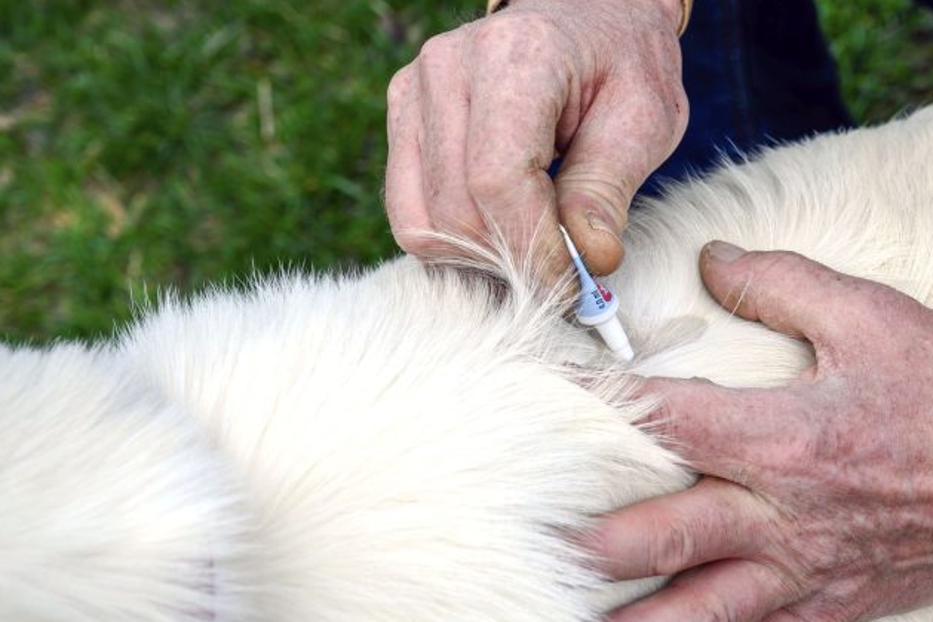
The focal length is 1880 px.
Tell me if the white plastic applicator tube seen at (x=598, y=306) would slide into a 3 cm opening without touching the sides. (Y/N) Y.
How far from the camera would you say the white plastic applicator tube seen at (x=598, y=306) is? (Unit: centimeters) 59.3 cm.
